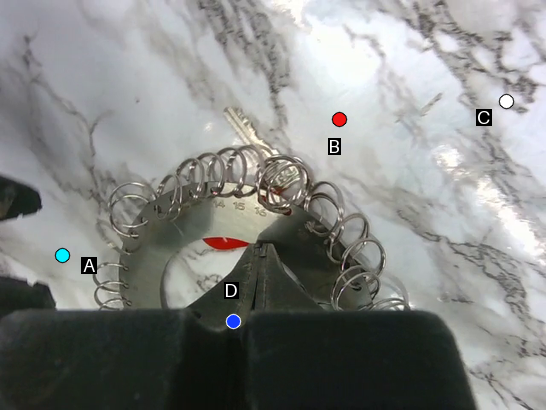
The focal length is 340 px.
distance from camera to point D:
6.8 cm
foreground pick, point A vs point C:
Point C
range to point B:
13.7 cm
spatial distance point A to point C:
23.7 cm
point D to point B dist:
9.8 cm
